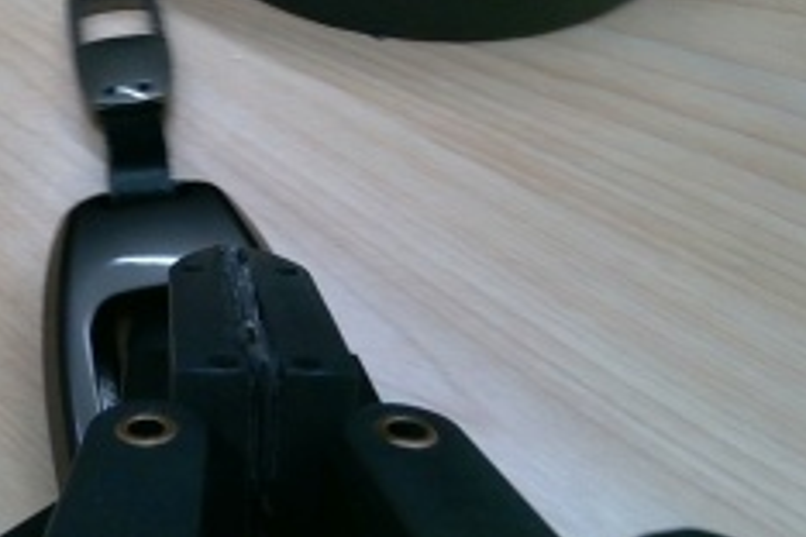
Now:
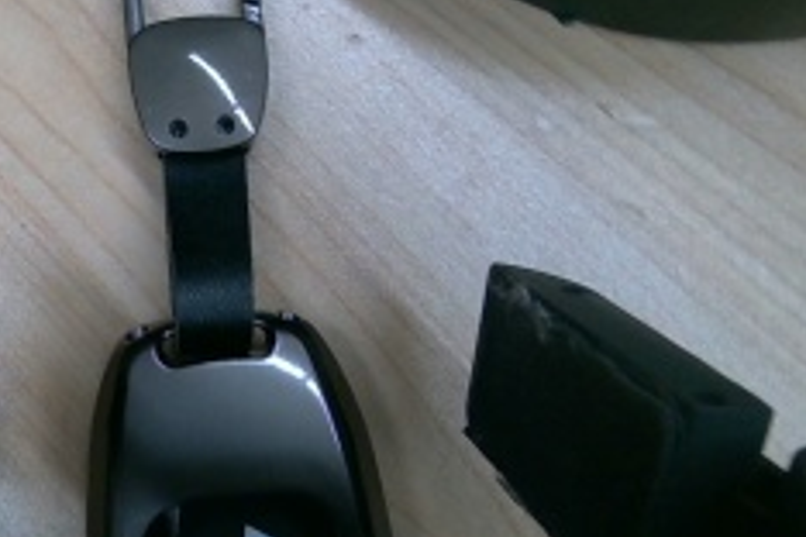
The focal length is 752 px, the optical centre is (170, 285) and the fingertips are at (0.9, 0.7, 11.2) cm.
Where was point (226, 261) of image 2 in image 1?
[149, 161]
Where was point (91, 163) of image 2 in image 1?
[49, 143]
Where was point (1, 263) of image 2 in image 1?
out of view
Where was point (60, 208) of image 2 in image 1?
[25, 171]
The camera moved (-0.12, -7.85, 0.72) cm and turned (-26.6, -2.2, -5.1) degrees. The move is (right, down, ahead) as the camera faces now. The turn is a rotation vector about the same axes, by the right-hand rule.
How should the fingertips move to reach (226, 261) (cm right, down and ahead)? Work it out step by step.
Same point in image 1: (149, 161)
Lens distortion: small
Corrected for the turn = (149, 161) rotated by (26.6, 2.2, 5.1) degrees = (209, -261)
Parallax in y = -261 - 261 = -522 px
Pixels from centre = -261 - 285 = -546 px
Depth = (focal length * move down - pixels from centre * move ahead) / parallax = (752 * (-7.85) - (-546) * 0.72) / (-522) = (-5903.2 - (-393.12)) / (-522) = -5510.08 / (-522) = 10.6 cm
Right of the camera = (x - centre x) * depth / focal length = (226 - 170) * 10.6 / 752 = 0.8 cm
Down from the camera = (y - centre y) * depth / focal length = (261 - 285) * 10.6 / 752 = -0.3 cm
From the fingertips = (right, down, depth) - fingertips = (0.8, -0.3, 10.6) - (0.9, 0.7, 11.2) = (-0.1, -1.0, -0.6) cm
Between the fingers? maybe
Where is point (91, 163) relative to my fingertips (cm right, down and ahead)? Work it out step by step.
Same point in image 1: (49, 143)
Lens distortion: small
Corrected for the turn = (49, 143) rotated by (26.6, 2.2, 5.1) degrees = (88, -298)
Parallax in y = -298 - 163 = -461 px
Pixels from centre = -298 - 285 = -583 px
Depth = (focal length * move down - pixels from centre * move ahead) / parallax = (752 * (-7.85) - (-583) * 0.72) / (-461) = (-5903.2 - (-419.76)) / (-461) = -5483.44 / (-461) = 11.9 cm
Right of the camera = (x - centre x) * depth / focal length = (91 - 170) * 11.9 / 752 = -1.3 cm
Down from the camera = (y - centre y) * depth / focal length = (163 - 285) * 11.9 / 752 = -1.9 cm
From the fingertips = (right, down, depth) - fingertips = (-1.3, -1.9, 11.9) - (0.9, 0.7, 11.2) = (-2.2, -2.6, 0.7) cm
Between the fingers? no
